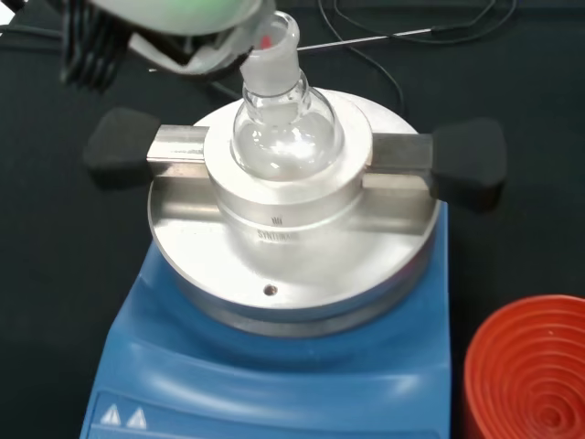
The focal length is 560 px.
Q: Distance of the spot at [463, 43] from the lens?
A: Approx. 47.7 cm
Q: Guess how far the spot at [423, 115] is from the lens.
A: Approx. 42.7 cm
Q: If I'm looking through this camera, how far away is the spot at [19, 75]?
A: Approx. 48.2 cm
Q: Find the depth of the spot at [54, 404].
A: Approx. 30.5 cm
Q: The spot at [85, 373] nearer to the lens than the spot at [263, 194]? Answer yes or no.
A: No
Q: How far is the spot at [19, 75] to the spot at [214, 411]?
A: Approx. 36.9 cm
